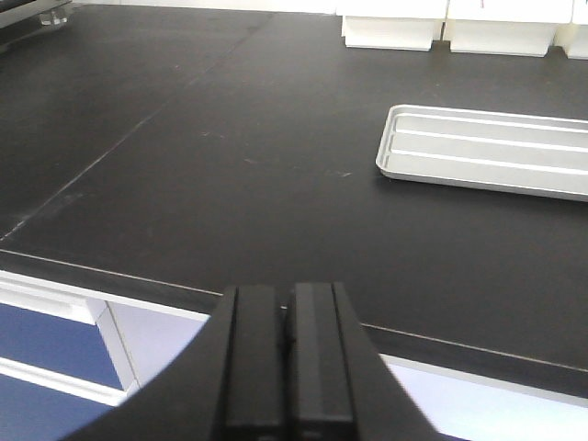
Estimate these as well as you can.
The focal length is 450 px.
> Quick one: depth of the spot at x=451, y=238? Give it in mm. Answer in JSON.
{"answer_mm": 334}
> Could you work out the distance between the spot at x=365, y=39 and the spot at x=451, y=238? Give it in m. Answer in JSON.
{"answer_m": 0.447}
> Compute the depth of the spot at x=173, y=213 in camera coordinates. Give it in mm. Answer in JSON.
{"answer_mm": 374}
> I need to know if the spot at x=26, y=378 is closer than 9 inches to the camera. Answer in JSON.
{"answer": false}
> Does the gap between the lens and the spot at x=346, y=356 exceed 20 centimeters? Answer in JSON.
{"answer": false}
